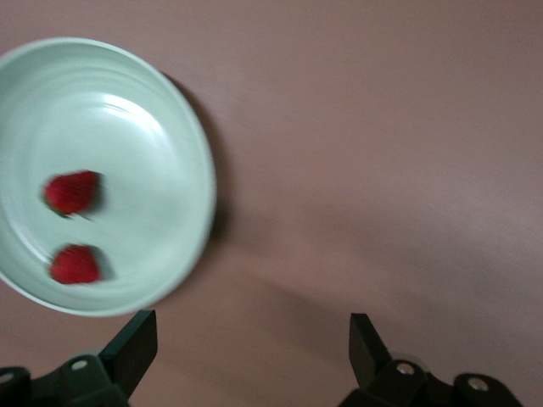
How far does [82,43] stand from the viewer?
22.0 cm

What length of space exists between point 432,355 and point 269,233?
15.9cm

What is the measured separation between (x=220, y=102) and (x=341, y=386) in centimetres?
24.2

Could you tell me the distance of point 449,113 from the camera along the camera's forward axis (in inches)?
8.96

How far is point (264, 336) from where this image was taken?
0.26 m

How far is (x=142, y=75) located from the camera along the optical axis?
8.98 inches

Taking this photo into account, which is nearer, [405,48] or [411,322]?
[405,48]

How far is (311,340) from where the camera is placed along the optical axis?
260 millimetres

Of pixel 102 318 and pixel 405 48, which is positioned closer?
pixel 405 48

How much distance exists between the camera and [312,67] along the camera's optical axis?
0.758 ft

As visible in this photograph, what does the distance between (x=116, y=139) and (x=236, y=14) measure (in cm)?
12.6

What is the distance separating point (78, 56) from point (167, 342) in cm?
22.8

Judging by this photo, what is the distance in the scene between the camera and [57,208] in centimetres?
22.8

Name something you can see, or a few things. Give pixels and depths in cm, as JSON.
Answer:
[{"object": "pale green plate", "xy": [169, 127], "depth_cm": 23.8}]

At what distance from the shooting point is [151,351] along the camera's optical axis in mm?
145

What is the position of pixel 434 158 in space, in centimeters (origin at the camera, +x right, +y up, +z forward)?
(11.4, 3.5, 23.3)

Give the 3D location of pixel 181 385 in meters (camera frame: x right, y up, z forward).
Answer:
(-0.078, -0.151, 0.277)

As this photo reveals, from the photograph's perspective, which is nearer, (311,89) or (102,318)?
(311,89)
